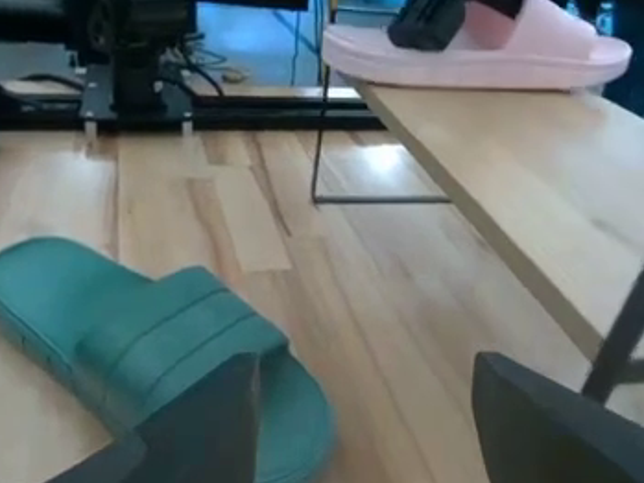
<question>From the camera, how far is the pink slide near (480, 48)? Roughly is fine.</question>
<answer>About 47 cm.</answer>
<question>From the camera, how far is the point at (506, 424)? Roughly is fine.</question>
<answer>About 9 cm.</answer>
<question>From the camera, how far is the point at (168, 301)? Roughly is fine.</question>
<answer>About 33 cm.</answer>
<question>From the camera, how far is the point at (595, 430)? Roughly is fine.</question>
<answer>About 7 cm.</answer>
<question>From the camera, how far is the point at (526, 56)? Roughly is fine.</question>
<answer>About 46 cm.</answer>
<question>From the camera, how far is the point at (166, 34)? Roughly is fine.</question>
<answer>About 66 cm.</answer>
